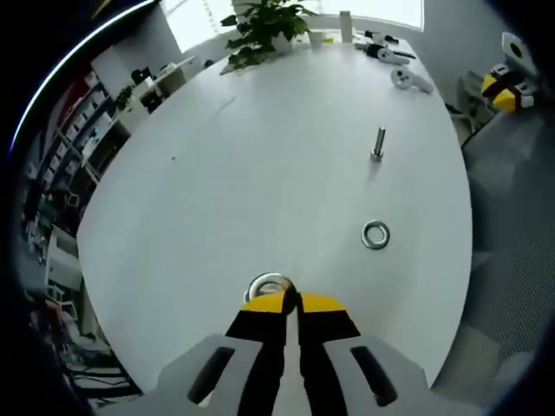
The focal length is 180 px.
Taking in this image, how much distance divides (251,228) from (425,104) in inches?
19.34

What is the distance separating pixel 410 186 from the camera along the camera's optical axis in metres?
0.22

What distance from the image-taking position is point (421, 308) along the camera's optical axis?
5.92 inches

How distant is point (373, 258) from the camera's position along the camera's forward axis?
0.626 ft

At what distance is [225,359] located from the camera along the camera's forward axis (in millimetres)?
46

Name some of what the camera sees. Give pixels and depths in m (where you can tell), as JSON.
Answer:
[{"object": "threaded stud", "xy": [378, 143], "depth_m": 0.223}, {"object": "potted plant", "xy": [264, 26]}, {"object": "steel washer", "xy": [270, 279], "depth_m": 0.139}, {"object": "white table", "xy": [217, 172], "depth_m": 0.299}]

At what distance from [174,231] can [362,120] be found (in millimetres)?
391

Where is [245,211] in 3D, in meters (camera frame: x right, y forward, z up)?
(-0.061, 0.251, -0.001)

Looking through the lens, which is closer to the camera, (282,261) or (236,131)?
(282,261)

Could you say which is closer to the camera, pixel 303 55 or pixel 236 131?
pixel 236 131

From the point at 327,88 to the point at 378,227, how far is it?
363mm

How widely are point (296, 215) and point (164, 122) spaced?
637mm

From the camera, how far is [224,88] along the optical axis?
1.644 ft

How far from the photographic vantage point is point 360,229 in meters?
0.21

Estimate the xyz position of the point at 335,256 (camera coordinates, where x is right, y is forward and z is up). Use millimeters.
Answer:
(52, 202, -51)

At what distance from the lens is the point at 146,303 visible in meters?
0.21

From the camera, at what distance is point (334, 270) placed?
0.638 feet

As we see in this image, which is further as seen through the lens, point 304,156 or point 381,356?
point 304,156
